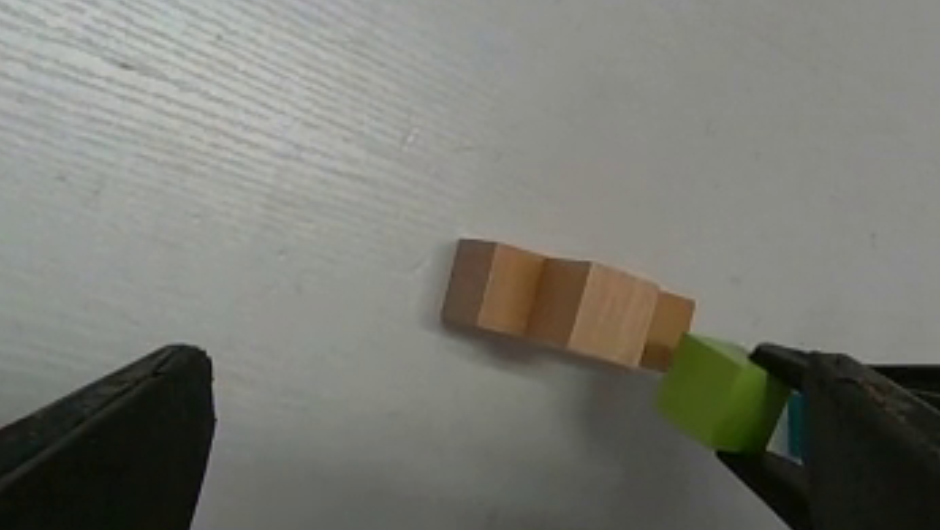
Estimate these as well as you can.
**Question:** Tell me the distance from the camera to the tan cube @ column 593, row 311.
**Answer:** It's about 29.2 cm away.

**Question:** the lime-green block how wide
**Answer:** It's about 3.2 cm across.

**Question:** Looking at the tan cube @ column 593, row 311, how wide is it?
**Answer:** It's about 3.3 cm across.

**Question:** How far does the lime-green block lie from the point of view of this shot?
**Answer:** 29.1 cm.

